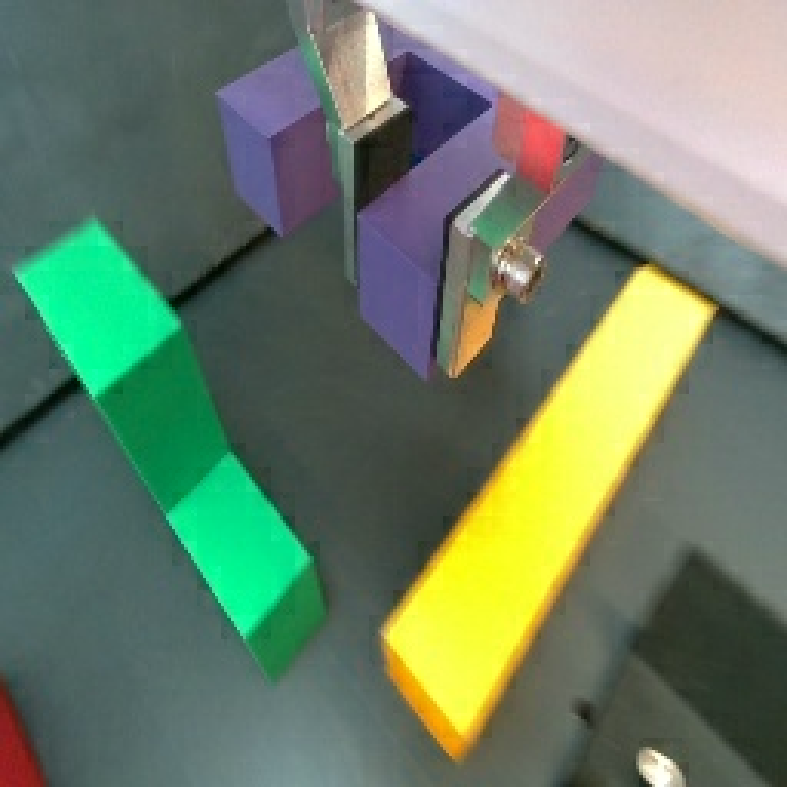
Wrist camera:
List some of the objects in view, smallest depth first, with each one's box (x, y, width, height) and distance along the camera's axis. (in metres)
green zigzag block: [15, 221, 311, 458]; 0.145 m
yellow rectangular block: [381, 267, 335, 492]; 0.166 m

